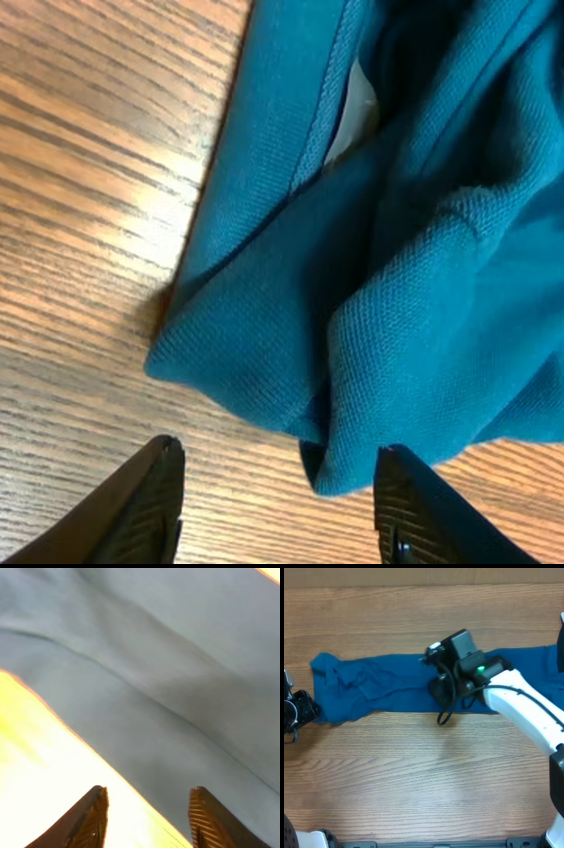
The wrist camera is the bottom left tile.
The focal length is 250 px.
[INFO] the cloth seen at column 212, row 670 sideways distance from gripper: right: 1.8in
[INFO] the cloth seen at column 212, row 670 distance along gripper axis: 4.2in
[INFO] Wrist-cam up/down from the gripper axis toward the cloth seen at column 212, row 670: up
